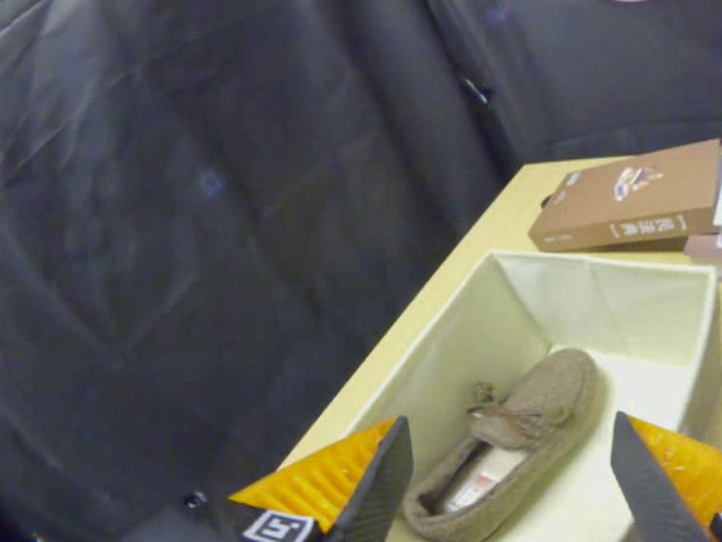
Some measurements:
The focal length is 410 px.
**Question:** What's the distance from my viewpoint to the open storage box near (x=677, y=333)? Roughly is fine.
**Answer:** It's about 23 cm away.

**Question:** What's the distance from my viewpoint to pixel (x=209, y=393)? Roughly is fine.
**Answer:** It's about 67 cm away.

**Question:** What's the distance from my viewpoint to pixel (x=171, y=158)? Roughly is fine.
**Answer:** It's about 61 cm away.

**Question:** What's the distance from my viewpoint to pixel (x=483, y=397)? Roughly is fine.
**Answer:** It's about 33 cm away.

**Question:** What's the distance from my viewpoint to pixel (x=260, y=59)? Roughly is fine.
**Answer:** It's about 65 cm away.

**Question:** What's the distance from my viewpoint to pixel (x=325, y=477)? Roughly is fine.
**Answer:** It's about 11 cm away.

